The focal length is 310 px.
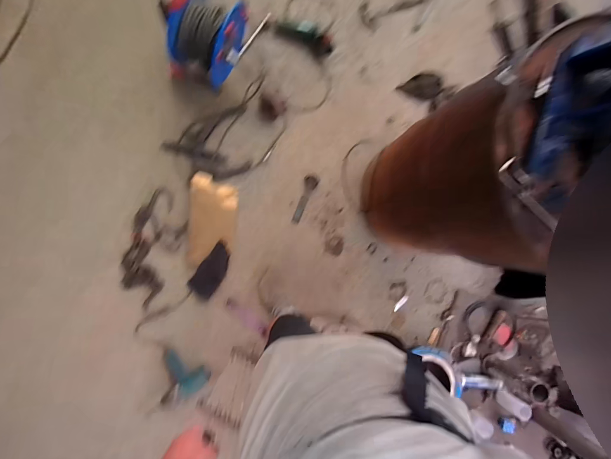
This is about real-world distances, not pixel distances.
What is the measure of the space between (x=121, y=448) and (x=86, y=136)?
1379mm

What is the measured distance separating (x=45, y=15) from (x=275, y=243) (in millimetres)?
1421

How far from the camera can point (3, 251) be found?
1355 mm

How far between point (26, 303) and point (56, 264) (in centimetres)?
21.4

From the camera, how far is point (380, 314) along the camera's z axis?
155.3 centimetres

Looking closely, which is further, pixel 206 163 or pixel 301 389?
pixel 206 163

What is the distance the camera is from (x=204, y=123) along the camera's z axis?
1390 mm

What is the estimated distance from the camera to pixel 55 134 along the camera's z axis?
1352 mm

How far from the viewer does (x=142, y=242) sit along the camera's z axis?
4.532ft

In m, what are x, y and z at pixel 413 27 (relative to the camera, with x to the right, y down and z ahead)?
(0.568, -1.056, 1.601)

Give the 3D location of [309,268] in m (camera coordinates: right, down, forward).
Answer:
(0.021, 0.189, 1.462)

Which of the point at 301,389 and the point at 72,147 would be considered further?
the point at 72,147

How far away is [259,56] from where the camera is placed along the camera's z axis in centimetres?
143.6

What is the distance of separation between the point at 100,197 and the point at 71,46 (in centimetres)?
64.8

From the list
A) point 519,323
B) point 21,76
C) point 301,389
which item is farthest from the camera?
point 519,323

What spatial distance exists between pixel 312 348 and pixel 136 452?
1.274m

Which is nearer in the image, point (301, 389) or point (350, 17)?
point (301, 389)

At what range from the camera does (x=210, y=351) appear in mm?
1386

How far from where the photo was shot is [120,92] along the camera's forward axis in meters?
1.348

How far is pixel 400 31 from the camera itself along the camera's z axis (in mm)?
1579

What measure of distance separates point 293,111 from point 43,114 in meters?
1.099

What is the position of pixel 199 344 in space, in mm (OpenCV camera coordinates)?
(-485, 522, 1392)

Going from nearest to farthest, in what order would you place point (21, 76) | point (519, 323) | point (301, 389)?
point (301, 389), point (21, 76), point (519, 323)
